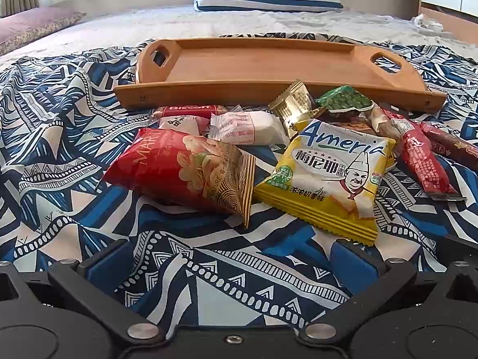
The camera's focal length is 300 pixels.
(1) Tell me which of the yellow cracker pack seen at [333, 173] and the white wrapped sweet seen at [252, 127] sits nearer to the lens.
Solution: The yellow cracker pack, I think.
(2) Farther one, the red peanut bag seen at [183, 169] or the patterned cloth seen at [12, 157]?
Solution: I think the patterned cloth.
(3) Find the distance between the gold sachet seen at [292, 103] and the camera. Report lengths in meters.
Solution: I'd estimate 0.269 meters.
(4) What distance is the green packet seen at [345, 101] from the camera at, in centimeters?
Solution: The green packet seen at [345, 101] sits about 25.0 centimeters away.
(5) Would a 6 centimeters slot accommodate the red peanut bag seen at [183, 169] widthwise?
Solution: Yes.
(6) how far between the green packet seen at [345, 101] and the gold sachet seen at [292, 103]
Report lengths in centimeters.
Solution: 4.9 centimeters or so.
